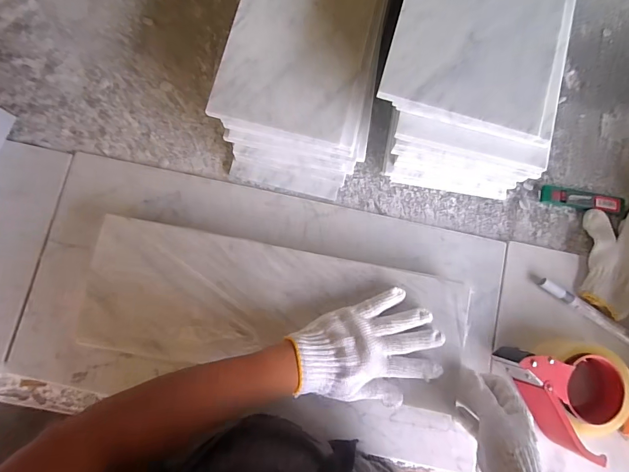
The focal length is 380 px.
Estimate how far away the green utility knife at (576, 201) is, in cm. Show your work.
Edges: (539, 193), (624, 207)
True span across the view ≈ 12.0 cm
Apparent span = √((624 − 539)² + (207 − 193)²) = 86 px
Depth = focal length × true span / apparent span = 380 × 12.0 / 86 = 53.0 cm
